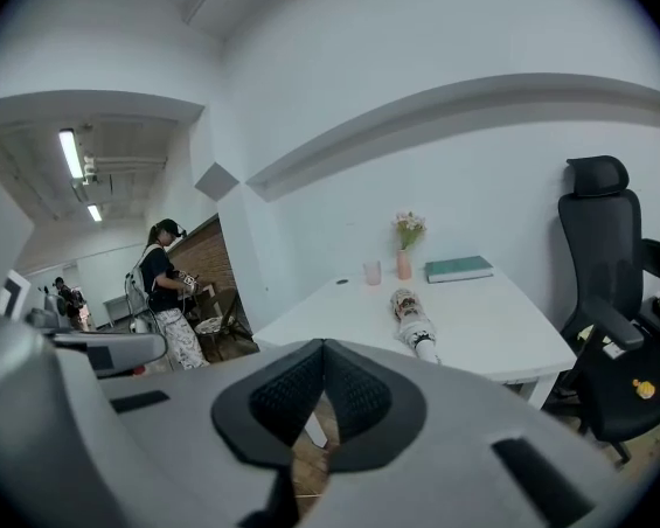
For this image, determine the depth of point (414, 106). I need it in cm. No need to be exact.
Approx. 55 centimeters
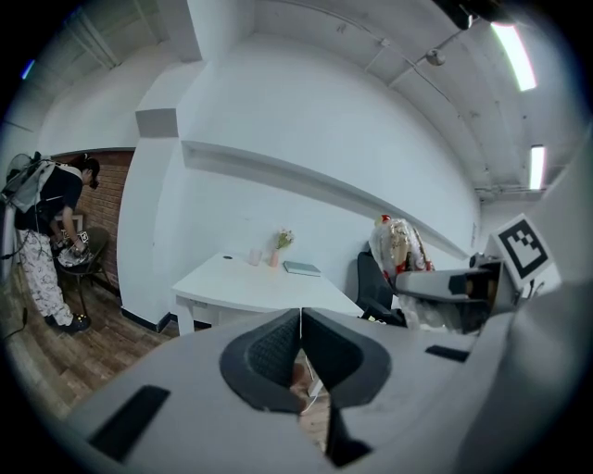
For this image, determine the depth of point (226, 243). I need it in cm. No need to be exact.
Approx. 99 centimeters
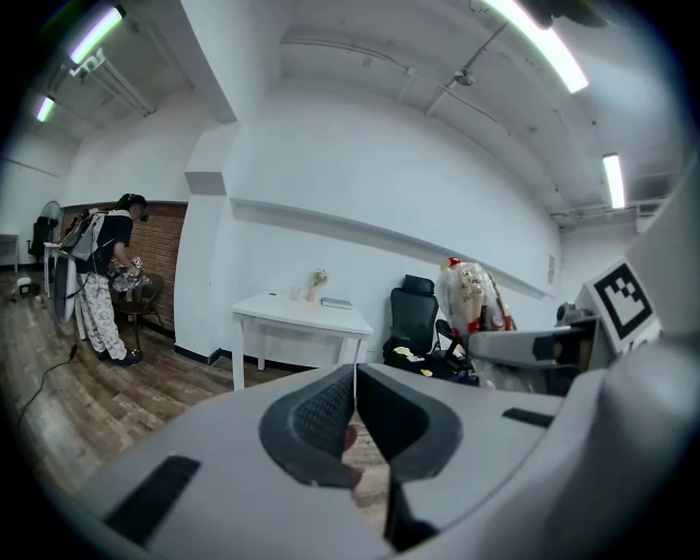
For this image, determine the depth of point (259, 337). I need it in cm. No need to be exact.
Approx. 138 centimeters
